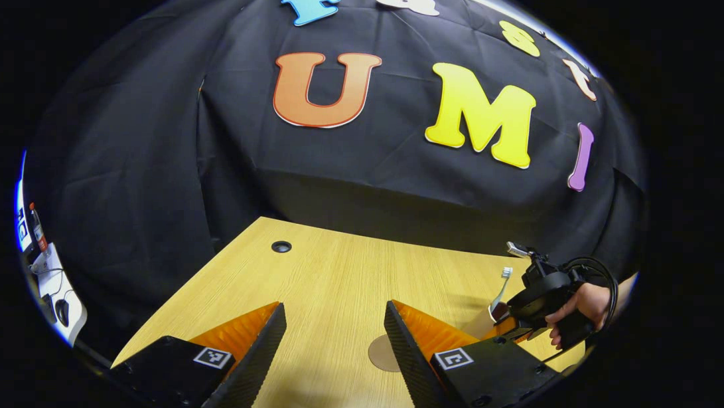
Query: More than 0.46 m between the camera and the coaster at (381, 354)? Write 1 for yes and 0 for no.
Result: 0
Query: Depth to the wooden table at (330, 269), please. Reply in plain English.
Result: The wooden table at (330, 269) has a depth from the camera of 0.450 m.
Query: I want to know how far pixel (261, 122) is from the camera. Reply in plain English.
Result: The distance between the lens and pixel (261, 122) is 0.538 m.
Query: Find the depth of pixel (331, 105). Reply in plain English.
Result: From where the picture was taken, pixel (331, 105) is about 0.523 m away.
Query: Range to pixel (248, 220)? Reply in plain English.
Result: The distance from the camera to pixel (248, 220) is 0.657 m.
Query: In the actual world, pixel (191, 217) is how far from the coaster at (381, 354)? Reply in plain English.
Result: A straight line from pixel (191, 217) to the coaster at (381, 354) would be 0.702 m long.
